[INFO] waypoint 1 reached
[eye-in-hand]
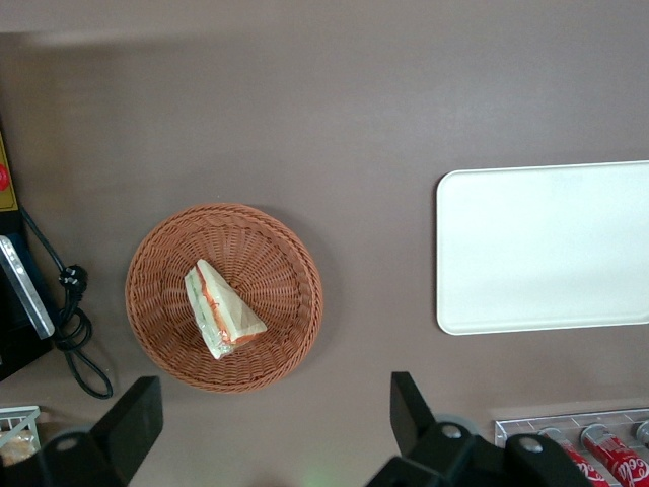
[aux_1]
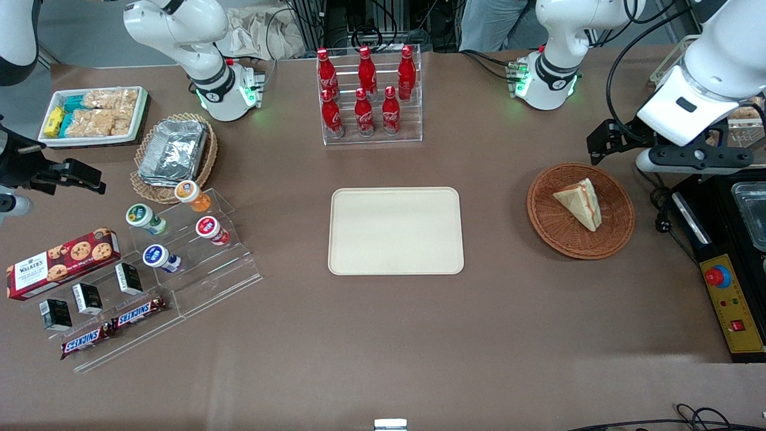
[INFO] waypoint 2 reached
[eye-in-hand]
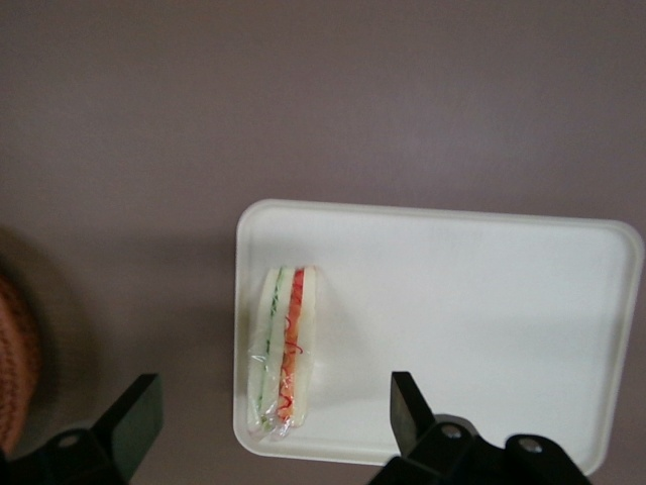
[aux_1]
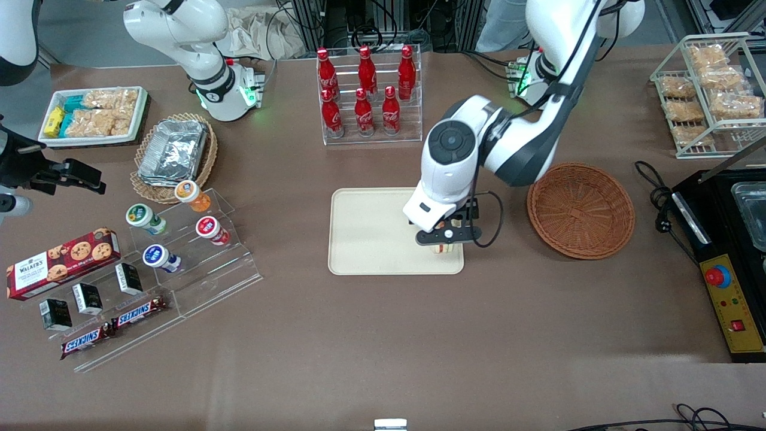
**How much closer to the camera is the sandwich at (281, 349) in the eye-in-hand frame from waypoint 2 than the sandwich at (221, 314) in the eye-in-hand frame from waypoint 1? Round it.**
17 cm

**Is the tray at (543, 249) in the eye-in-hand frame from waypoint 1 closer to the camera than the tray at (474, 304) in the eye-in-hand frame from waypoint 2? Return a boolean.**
false

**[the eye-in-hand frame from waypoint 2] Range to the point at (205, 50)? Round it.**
35 cm

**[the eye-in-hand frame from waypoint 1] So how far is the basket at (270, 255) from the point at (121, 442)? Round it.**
50 cm

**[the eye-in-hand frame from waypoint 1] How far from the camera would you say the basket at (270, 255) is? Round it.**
61 cm

